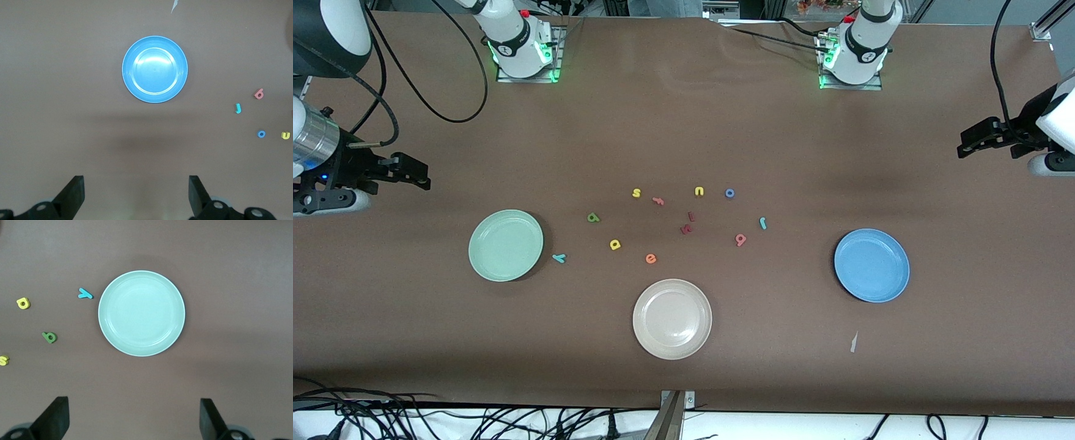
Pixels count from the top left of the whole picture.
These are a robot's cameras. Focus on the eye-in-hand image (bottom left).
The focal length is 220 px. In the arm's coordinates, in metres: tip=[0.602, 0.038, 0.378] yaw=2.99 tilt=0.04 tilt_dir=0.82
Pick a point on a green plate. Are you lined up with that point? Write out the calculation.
Green plate: pixel (142, 313)
Where the gripper would land: (149, 322)
Offset right in the picture ≈ -0.016 m
Offset up in the picture ≈ 0.024 m
Picture right, in the arm's axes = (cos(yaw), sin(yaw)) = (cos(2.99), sin(2.99)) = (-0.989, 0.151)
Picture up, in the arm's axes = (-sin(yaw), cos(yaw)) = (-0.151, -0.989)
Move = offset right × picture right + offset up × picture up = -0.016 × (-0.989, 0.151) + 0.024 × (-0.151, -0.989) = (0.012, -0.026) m
Target = tip + move = (0.602, 0.038) + (0.012, -0.026) = (0.614, 0.012) m
Distance to move = √(0.012² + (-0.026)²) = 0.029 m
Lined up (within 0.02 m)? 0.029 ≥ 0.02, so no
